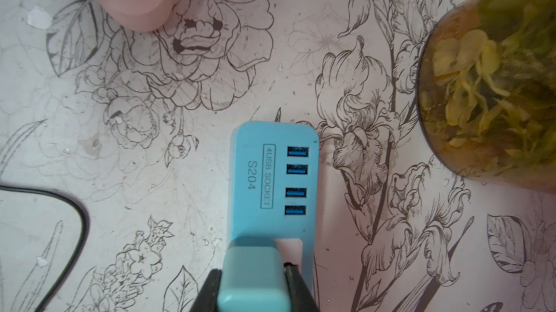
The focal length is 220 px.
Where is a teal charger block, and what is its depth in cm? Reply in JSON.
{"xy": [252, 303], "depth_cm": 7.2}
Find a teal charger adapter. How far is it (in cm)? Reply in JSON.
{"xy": [274, 150], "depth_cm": 11.8}
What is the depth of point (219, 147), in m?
0.149
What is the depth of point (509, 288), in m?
0.207
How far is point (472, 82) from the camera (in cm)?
14.6
